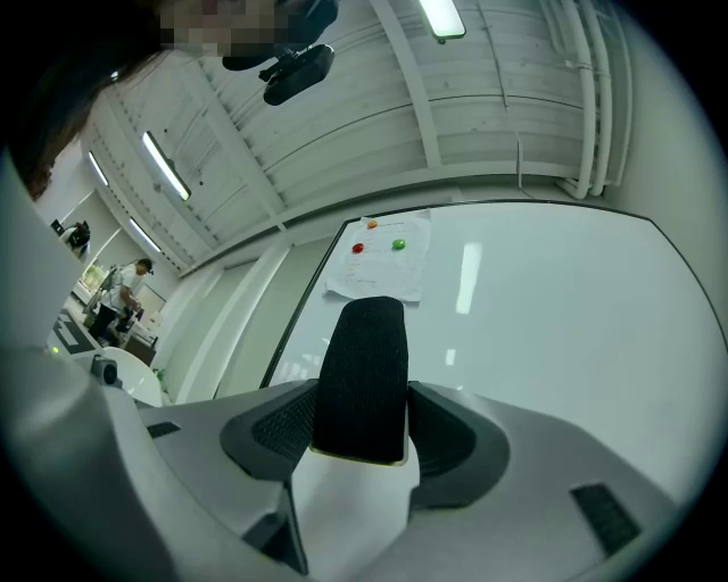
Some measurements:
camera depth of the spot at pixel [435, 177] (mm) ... 1118
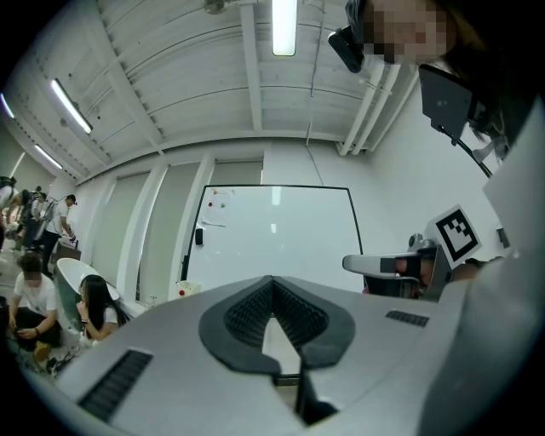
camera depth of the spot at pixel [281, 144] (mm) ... 1649
